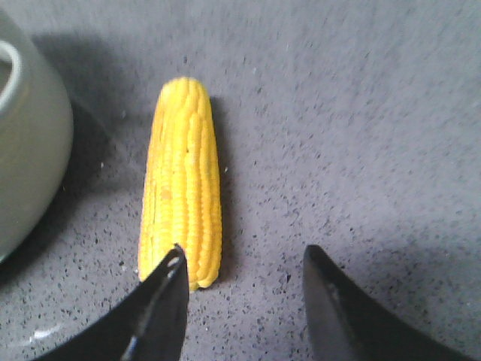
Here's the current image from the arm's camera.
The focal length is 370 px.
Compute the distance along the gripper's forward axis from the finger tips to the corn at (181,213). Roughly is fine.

approximately 98mm

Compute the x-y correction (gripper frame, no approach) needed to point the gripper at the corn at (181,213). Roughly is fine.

left: 36mm and down: 29mm

